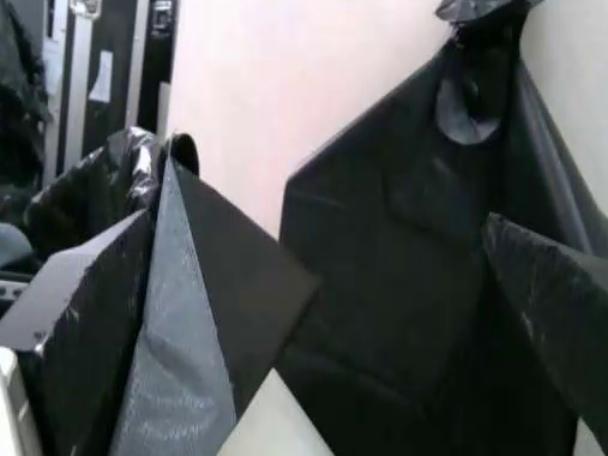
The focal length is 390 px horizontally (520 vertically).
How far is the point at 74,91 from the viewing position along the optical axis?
3.279 feet

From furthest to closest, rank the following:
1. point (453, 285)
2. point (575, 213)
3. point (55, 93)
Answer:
point (55, 93) > point (453, 285) > point (575, 213)

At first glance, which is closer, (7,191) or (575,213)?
(575,213)

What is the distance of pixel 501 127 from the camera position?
0.296m

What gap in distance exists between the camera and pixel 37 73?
0.912 metres

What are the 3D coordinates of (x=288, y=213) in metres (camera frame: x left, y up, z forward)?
(0.016, 0.012, 0.387)

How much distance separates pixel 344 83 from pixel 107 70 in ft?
2.855

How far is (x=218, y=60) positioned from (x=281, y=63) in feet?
0.529

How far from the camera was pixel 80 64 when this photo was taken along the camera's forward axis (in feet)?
3.253

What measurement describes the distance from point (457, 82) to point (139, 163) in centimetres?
25.1

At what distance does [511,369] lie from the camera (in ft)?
0.880

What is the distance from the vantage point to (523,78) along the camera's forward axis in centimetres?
28.4

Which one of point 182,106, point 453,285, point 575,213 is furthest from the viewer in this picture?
point 182,106

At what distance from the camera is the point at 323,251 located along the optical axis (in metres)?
0.381

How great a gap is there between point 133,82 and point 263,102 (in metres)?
0.727

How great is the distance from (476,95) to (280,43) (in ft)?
0.927

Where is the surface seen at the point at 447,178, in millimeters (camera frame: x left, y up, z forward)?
(-117, 31, 328)

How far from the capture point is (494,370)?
284 millimetres

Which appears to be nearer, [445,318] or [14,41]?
[445,318]

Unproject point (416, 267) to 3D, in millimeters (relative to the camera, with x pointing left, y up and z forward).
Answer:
(-96, -25, 346)

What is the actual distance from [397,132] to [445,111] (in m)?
0.040

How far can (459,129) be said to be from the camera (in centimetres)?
32.0
